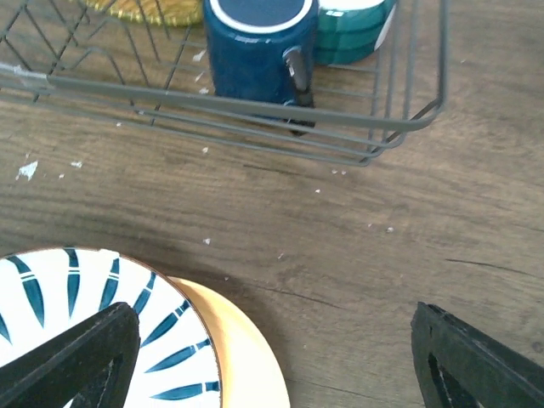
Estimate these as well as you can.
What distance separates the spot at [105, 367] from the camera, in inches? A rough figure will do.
Estimated at 3in.
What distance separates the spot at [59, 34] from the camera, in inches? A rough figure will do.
Estimated at 14in.
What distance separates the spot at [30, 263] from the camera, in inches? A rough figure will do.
Estimated at 8in.
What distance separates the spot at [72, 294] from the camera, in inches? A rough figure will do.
Estimated at 9in.
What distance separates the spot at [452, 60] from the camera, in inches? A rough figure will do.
Estimated at 14in.
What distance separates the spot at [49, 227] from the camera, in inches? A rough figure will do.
Estimated at 11in.
